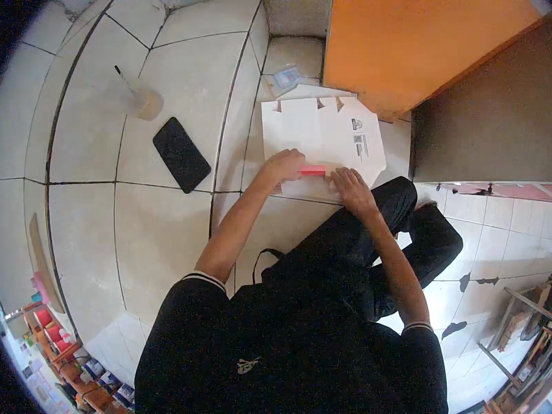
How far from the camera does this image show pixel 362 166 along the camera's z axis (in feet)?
1.825

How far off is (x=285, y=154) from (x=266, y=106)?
23.4 centimetres

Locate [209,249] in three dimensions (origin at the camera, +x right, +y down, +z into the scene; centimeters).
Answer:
(-11.9, 7.5, 35.8)

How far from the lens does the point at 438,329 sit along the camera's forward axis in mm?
1003

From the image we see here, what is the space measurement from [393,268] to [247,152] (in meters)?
0.514

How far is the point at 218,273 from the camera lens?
1.130 feet

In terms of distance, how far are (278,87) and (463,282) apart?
158.6 cm

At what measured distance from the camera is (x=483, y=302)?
937mm

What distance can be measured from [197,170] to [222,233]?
0.476ft

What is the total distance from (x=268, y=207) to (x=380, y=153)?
0.365m

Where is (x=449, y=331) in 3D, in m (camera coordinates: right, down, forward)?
(1.279, 0.956, 0.968)

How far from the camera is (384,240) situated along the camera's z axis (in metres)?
0.421

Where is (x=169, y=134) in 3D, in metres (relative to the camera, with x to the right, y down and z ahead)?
(-0.242, -0.160, 0.412)

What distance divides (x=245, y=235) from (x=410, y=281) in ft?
1.141

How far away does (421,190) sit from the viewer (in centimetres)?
104.6

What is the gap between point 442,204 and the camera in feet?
3.149

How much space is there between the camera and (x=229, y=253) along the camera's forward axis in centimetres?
36.0

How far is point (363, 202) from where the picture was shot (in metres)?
0.486
